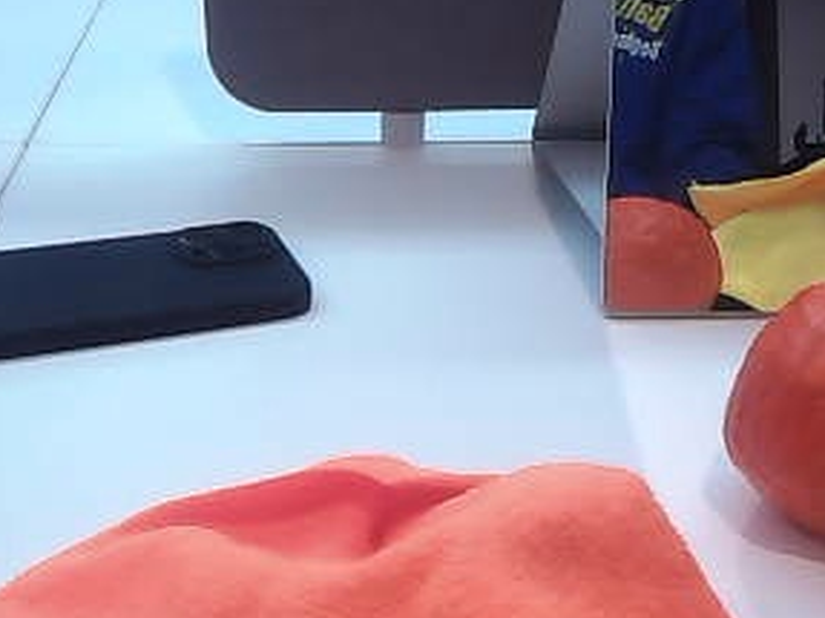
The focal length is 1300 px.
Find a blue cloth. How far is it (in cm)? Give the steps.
Position in the image: (685, 96)
Edge pixels: (613, 63), (753, 67)
Size in the image = sqrt((753 - 613)**2 + (67 - 63)**2) = 140 px
True size ~ 5.4 cm
Depth = focal length * true size / size in the image = 1300 * 5.4 / 140 = 50.1 cm
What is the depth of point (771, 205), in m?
0.510
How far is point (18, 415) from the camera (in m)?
0.449
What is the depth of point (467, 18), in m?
0.660
